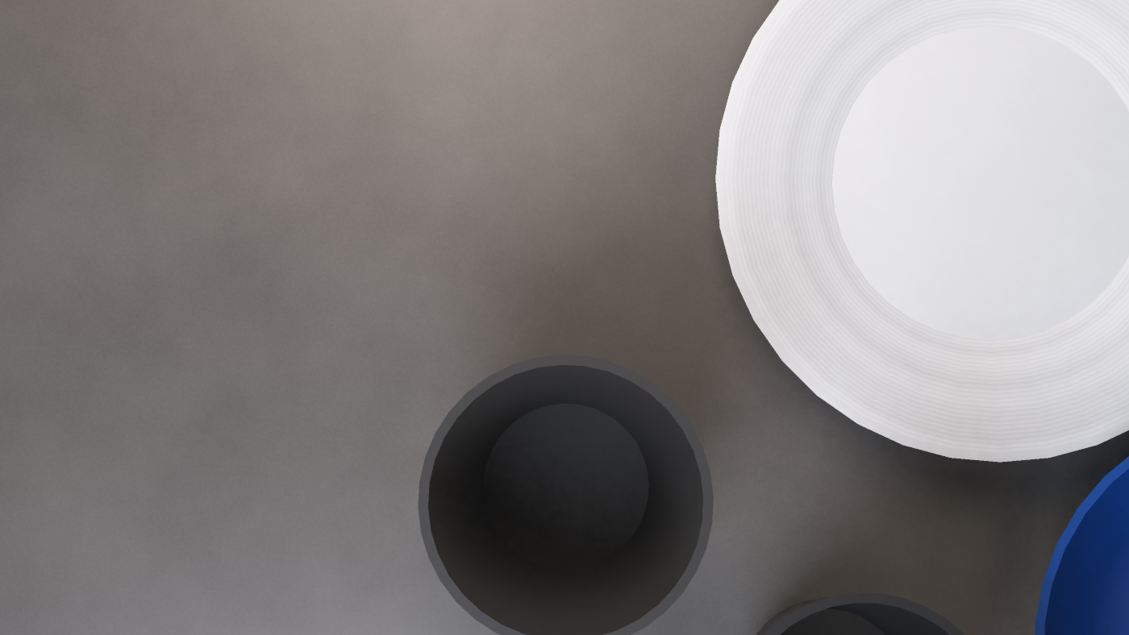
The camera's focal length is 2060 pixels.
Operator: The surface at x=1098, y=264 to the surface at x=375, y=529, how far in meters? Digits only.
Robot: 0.26
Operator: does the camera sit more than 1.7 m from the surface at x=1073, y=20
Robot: no
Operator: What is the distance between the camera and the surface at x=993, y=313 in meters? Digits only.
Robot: 0.69
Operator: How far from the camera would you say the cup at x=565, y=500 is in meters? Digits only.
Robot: 0.69
